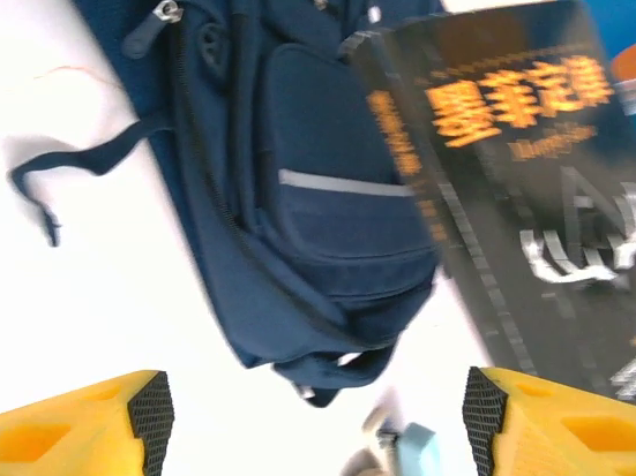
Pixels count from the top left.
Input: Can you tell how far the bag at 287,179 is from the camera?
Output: 29.4 cm
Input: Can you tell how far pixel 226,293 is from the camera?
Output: 28.9 cm
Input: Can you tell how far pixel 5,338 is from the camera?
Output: 23.1 cm
